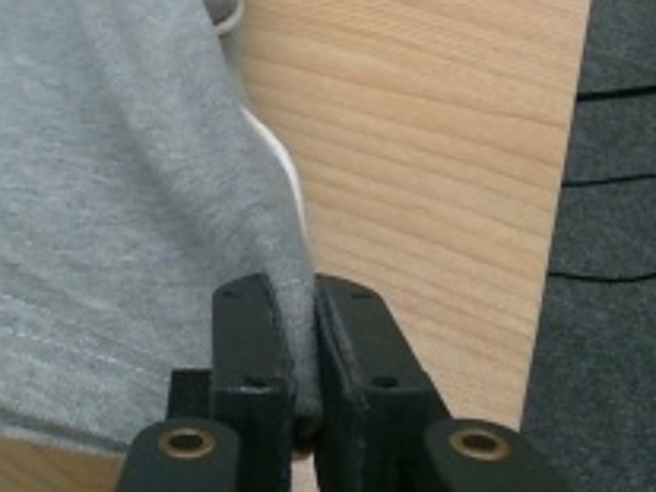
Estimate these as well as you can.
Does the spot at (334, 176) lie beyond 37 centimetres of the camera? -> no
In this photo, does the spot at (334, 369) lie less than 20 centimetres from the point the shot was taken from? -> yes
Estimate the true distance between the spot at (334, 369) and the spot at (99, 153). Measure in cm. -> about 10.2 centimetres
